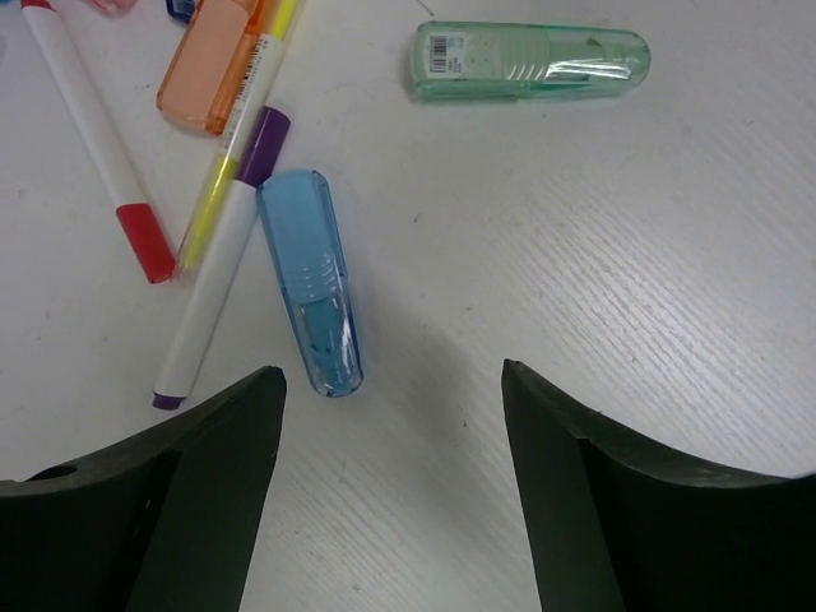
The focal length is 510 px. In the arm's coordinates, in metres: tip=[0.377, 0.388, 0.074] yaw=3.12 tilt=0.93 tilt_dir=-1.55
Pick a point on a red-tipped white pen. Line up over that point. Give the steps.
Red-tipped white pen: pixel (140, 223)
Where the gripper would land: (405, 365)
Offset right in the image ≈ -0.101 m
Offset up in the image ≈ 0.056 m
Image right, in the arm's axes = (cos(yaw), sin(yaw)) = (cos(3.12), sin(3.12)) = (-1.000, 0.022)
Image up, in the arm's axes = (-sin(yaw), cos(yaw)) = (-0.022, -1.000)
Move = offset right × image right + offset up × image up = -0.101 × (-1.000, 0.022) + 0.056 × (-0.022, -1.000) = (0.100, -0.058) m
New position = tip + move = (0.377, 0.388) + (0.100, -0.058) = (0.477, 0.330) m
Length of the move = √(0.100² + (-0.058)²) = 0.116 m
Lined up before moving (within 0.02 m)? 0.116 ≥ 0.02, so no
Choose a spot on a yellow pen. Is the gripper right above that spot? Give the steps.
Yellow pen: pixel (270, 47)
Where the gripper would land: (405, 365)
Offset right in the image ≈ -0.049 m
Offset up in the image ≈ 0.121 m
Image right, in the arm's axes = (cos(yaw), sin(yaw)) = (cos(3.12), sin(3.12)) = (-1.000, 0.022)
Image up, in the arm's axes = (-sin(yaw), cos(yaw)) = (-0.022, -1.000)
Move = offset right × image right + offset up × image up = -0.049 × (-1.000, 0.022) + 0.121 × (-0.022, -1.000) = (0.046, -0.122) m
New position = tip + move = (0.377, 0.388) + (0.046, -0.122) = (0.423, 0.266) m
Length of the move = √(0.046² + (-0.122)²) = 0.130 m
Lined up (within 0.02 m)? 0.130 ≥ 0.02, so no
